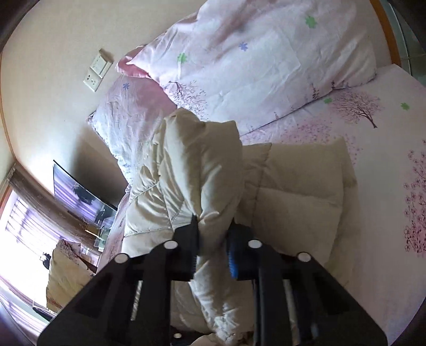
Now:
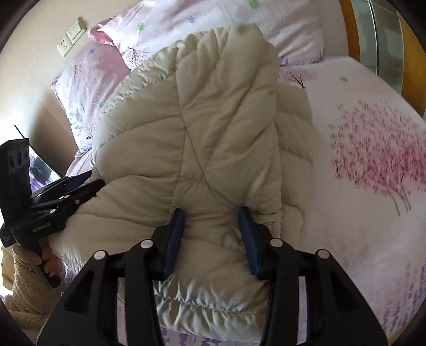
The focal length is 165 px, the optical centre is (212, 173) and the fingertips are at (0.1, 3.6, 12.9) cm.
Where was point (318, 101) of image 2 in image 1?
[392, 148]
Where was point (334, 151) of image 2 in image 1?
[407, 219]
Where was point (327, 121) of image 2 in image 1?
[402, 179]
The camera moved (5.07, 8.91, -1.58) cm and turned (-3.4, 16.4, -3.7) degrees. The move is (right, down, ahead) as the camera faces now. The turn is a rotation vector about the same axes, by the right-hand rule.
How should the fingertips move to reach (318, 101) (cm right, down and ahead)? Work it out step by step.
Match in image 1: (392, 148)
Lens distortion: too large to triangulate
Depth by eye: about 21.6 cm
Right of the camera: about 18.1 cm
Down from the camera: about -12.2 cm
From the fingertips = (right, down, depth) - fingertips = (18.1, -12.2, 21.6) - (0.1, 3.6, 12.9) = (18.0, -15.8, 8.7) cm
Is that point where the fingertips would close? no
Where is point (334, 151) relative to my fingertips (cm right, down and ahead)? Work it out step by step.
Match in image 1: (407, 219)
Lens distortion: too large to triangulate
Depth by eye: about 15.7 cm
Right of the camera: about 14.7 cm
Down from the camera: about -2.7 cm
From the fingertips = (right, down, depth) - fingertips = (14.7, -2.7, 15.7) - (0.1, 3.6, 12.9) = (14.6, -6.3, 2.8) cm
Is that point where the fingertips would close? no
